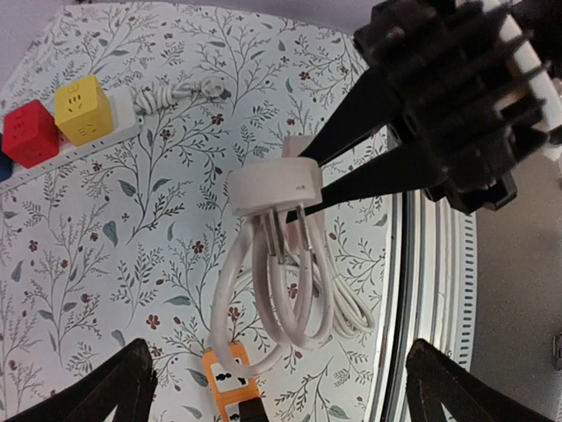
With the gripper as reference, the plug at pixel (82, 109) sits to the left.
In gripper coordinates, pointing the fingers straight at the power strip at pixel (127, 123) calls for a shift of 200 mm to the left and 39 mm up.
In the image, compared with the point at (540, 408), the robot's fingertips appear higher.
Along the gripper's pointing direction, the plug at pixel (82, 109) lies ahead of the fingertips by 240 mm.
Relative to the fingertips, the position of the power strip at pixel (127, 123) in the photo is higher.
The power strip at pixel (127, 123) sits 363 mm from the gripper's fingertips.
